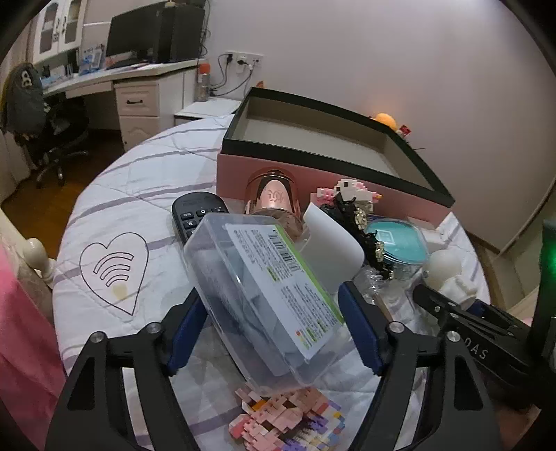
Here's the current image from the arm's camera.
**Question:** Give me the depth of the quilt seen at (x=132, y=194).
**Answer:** About 17.2 centimetres.

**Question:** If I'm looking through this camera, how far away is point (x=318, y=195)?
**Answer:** About 16.6 centimetres.

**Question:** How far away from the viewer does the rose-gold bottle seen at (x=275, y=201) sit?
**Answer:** About 15.2 centimetres.

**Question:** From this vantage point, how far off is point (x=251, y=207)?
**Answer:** About 15.6 centimetres.

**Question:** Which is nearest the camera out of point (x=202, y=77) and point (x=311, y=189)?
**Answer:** Point (x=311, y=189).

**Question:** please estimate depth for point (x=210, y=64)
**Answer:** About 105.5 centimetres.

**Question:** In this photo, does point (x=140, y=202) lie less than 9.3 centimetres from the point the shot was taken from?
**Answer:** No.

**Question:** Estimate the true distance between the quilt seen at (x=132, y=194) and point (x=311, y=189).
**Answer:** About 17.1 centimetres.

